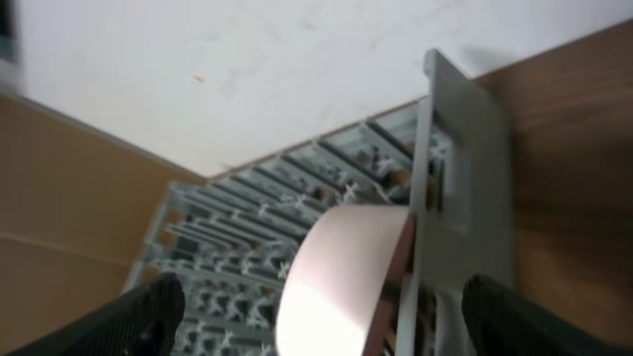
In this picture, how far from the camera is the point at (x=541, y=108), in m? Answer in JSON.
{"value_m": 0.238}
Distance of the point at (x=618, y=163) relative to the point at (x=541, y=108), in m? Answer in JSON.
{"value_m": 0.066}
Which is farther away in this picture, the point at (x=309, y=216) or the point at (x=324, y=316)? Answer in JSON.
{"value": "point at (x=309, y=216)"}
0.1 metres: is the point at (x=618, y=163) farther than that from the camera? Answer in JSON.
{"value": true}
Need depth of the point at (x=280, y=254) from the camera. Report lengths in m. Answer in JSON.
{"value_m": 0.353}
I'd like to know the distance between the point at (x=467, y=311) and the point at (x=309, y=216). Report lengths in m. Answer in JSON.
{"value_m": 0.275}
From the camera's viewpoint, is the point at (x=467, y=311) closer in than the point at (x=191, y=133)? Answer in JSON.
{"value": true}
